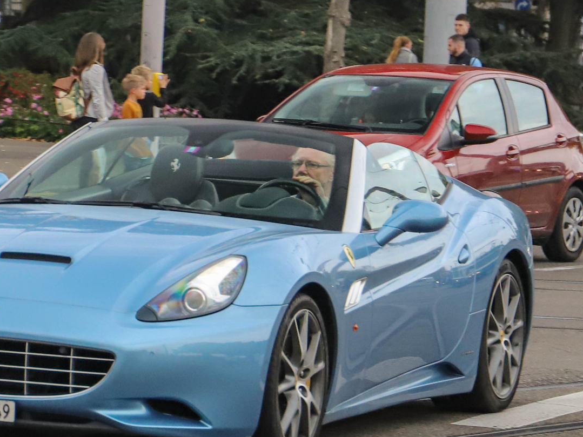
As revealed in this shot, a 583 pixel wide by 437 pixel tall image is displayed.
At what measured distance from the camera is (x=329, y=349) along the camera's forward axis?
7.00 metres

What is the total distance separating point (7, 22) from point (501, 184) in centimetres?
2092

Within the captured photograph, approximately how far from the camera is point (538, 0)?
51.9m

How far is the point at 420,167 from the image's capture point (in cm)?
839

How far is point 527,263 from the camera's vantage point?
872cm

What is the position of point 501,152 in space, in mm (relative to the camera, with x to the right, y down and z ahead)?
(1741, -549, 15375)

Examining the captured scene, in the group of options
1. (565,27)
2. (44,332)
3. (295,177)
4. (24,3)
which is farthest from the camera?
(24,3)

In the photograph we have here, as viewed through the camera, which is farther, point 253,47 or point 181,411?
point 253,47

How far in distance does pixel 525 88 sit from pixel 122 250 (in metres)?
10.1

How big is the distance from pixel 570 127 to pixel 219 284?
11.0 metres

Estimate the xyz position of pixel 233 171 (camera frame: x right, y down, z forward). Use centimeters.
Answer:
(-24, -20, 766)

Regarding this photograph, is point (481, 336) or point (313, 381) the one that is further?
point (481, 336)

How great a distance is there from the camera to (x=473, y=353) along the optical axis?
8.11 metres

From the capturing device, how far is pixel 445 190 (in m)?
8.52

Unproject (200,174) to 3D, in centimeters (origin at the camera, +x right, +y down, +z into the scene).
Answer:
(-38, -18, 768)

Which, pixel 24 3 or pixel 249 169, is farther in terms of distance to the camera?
pixel 24 3

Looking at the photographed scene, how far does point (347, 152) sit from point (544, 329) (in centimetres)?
427

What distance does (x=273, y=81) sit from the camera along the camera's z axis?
2996 centimetres

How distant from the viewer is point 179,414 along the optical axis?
637 centimetres

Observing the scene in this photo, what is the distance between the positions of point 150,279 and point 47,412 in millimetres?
605

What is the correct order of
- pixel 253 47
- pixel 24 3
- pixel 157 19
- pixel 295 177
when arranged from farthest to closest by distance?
pixel 24 3, pixel 253 47, pixel 157 19, pixel 295 177

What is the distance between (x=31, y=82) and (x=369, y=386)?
24.4 m

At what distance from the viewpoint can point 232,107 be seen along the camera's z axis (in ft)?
103
